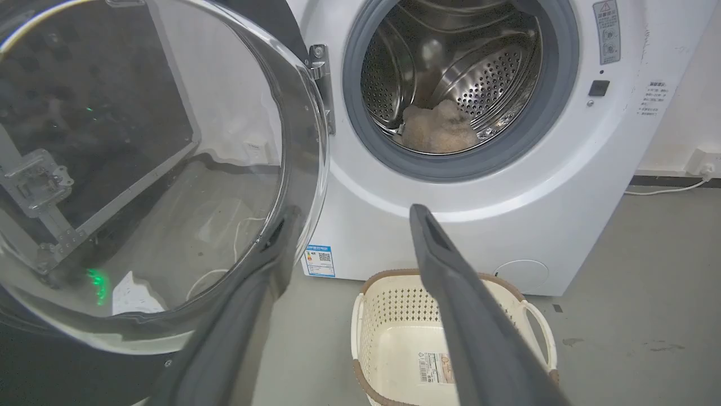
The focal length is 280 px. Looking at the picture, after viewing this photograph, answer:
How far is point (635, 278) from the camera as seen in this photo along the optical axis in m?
0.665

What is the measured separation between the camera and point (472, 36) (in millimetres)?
683

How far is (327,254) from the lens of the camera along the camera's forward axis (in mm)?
642

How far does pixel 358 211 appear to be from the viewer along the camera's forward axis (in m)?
0.553

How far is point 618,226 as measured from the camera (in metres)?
0.818

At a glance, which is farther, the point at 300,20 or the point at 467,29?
the point at 467,29

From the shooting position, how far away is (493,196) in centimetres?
50.5

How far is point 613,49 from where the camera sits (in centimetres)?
35.0

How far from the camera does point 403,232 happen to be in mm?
564

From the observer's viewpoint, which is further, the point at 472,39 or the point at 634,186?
the point at 634,186

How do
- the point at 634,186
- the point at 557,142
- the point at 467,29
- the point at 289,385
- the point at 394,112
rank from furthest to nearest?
the point at 634,186, the point at 394,112, the point at 467,29, the point at 289,385, the point at 557,142

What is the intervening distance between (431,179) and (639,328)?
57.8cm

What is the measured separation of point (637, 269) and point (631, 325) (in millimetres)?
198

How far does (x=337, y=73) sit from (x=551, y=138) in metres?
0.359

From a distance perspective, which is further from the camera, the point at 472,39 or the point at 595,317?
the point at 472,39

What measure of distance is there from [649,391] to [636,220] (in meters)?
0.581

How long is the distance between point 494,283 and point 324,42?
0.513 meters

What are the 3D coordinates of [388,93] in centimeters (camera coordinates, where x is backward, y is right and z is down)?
(-79.8, 8.6, -30.2)

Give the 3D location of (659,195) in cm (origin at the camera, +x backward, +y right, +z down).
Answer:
(-92.5, 107.4, -0.4)

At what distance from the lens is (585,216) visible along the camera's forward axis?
481 mm

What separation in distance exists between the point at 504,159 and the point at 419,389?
44.3cm

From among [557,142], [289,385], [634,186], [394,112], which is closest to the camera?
[557,142]

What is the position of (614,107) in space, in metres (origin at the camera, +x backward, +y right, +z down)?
(-0.386, 0.376, -0.132)
